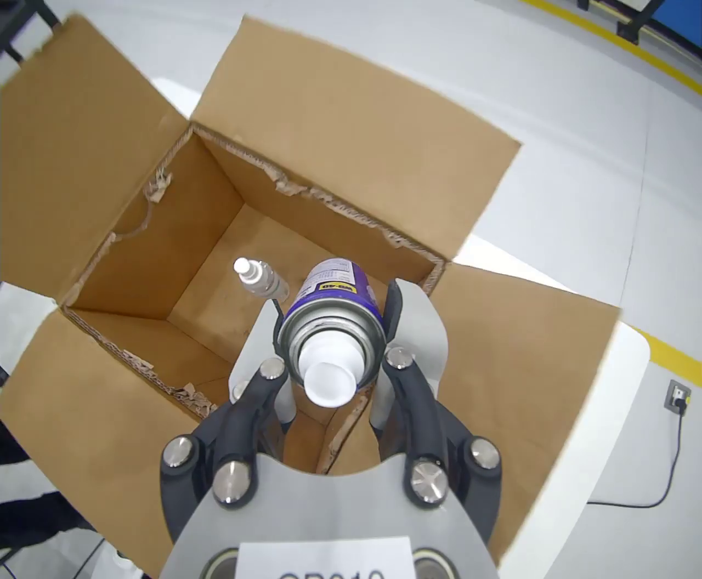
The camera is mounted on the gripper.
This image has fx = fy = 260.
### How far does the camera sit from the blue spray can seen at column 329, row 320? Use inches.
Somewhere near 3.5 in.

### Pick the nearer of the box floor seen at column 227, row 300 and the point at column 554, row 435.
The point at column 554, row 435 is closer.

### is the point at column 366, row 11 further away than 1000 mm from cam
yep

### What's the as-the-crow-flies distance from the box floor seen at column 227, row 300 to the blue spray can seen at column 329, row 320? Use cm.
Around 34.3 cm.

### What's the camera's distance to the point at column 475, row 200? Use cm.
Roughly 23.2 cm.

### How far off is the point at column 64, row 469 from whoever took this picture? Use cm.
20.4 cm from the camera.

